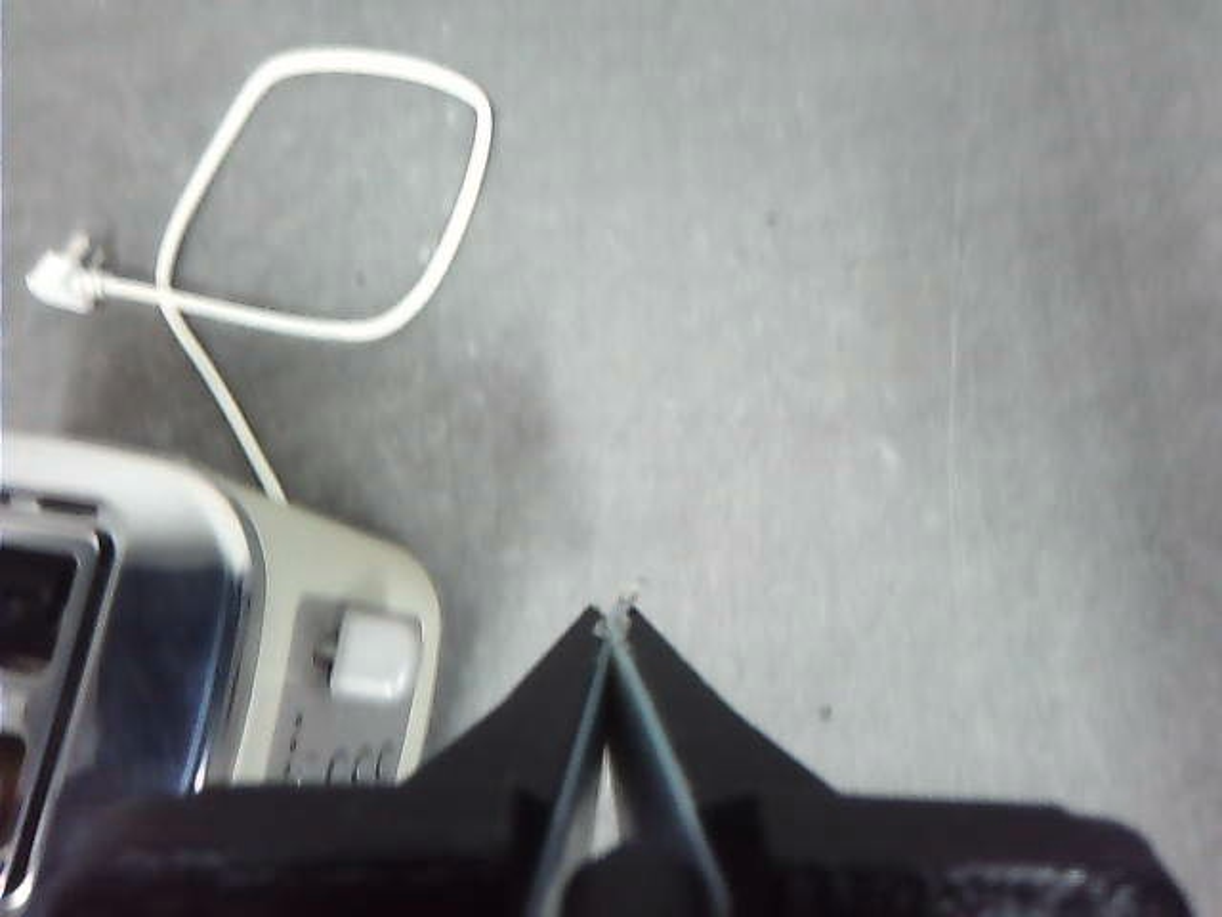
<question>If the button located at (375, 663) and the white plug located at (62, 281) swapped places, which way would the button located at (375, 663) have to move across the image, right or left?</question>
<answer>left</answer>
<question>If a spotlight crossed the photo starting at the right edge, would it light the white plug after or before lighting the centre?</question>
<answer>after</answer>
<question>With one ping from a sonar on the camera, would it pick up the echo off the toaster before the one off the white plug?</question>
<answer>yes</answer>
<question>If this photo were flipped vertically, which side would the toaster be on, left or right?</question>
<answer>left</answer>
<question>Suppose a robot must pull the button located at (375, 663), not push it, so it lines up with the image centre. Which side of the button located at (375, 663) should the gripper hold, left or right?</question>
<answer>right</answer>
